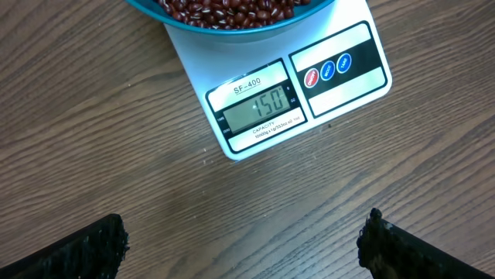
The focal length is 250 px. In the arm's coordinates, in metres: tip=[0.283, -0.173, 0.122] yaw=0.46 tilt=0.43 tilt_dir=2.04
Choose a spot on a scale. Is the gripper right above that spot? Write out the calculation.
Scale: at (339, 101)
Where the gripper would land: (247, 174)
Offset right in the picture ≈ 0.076 m
Offset up in the picture ≈ 0.063 m
Picture right, in the arm's axes = (cos(yaw), sin(yaw)) = (cos(0.46), sin(0.46)) = (0.896, 0.444)
Picture up, in the arm's axes = (-sin(yaw), cos(yaw)) = (-0.444, 0.896)
Move = offset right × picture right + offset up × picture up = 0.076 × (0.896, 0.444) + 0.063 × (-0.444, 0.896) = (0.040, 0.090) m
Target = tip + move = (0.283, -0.173) + (0.040, 0.090) = (0.323, -0.083) m
Distance to move = √(0.040² + 0.090²) = 0.098 m
Lined up (within 0.02 m)? 0.098 ≥ 0.02, so no
